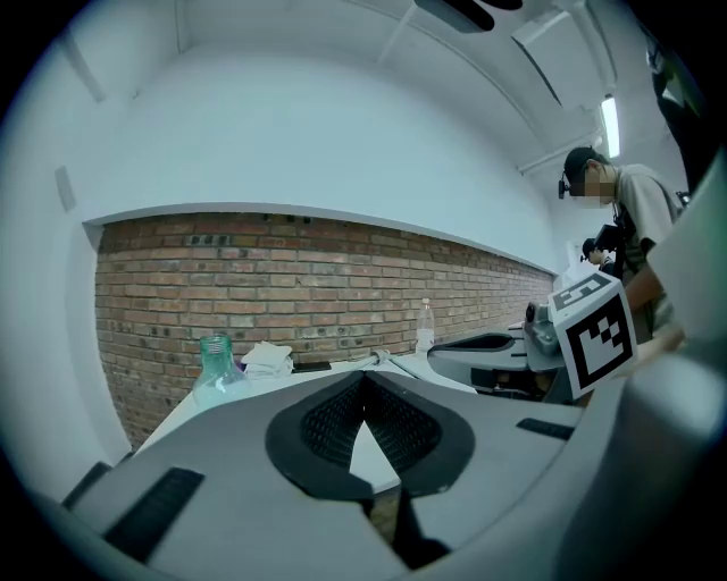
- the spot at [419, 314] depth value: 84.6 centimeters.
- the spot at [500, 270] to the spot at [226, 167] straight line: 203.7 centimeters.
- the spot at [310, 371] z-depth: 65.1 centimeters.
- lens-to-spot at [515, 305] distance: 147.9 centimeters.
- the spot at [500, 270] camera range: 136.0 centimeters.
- nearest to cam (the spot at [487, 212]|the spot at [226, 167]): The spot at [226, 167].
- camera-to-spot at [464, 154] distance: 107.2 centimeters.
